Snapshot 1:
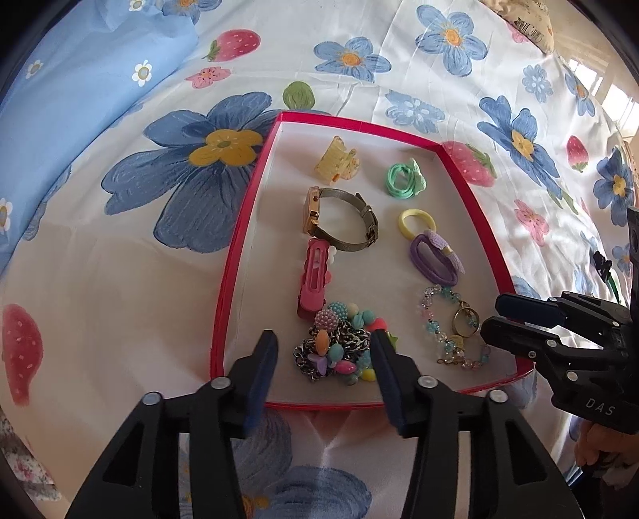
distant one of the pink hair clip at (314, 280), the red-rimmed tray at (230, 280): pink hair clip
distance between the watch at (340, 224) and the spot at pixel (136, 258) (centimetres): 16.1
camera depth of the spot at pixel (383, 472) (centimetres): 8.3
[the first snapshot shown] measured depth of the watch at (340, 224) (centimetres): 19.4
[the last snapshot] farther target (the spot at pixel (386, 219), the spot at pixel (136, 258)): spot at pixel (386, 219)
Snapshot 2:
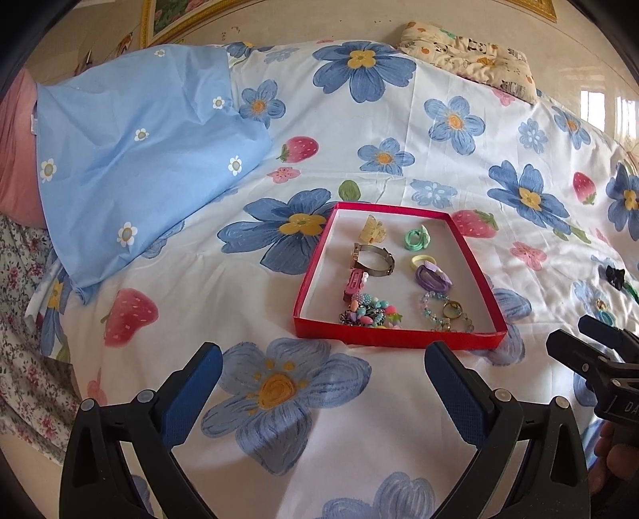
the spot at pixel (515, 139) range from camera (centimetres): 45.9
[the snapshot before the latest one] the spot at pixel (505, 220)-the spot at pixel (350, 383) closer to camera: spot at pixel (350, 383)
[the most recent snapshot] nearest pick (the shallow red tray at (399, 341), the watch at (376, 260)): shallow red tray
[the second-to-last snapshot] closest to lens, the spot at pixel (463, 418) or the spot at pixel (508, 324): spot at pixel (463, 418)
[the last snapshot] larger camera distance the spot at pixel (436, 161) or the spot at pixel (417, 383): spot at pixel (436, 161)
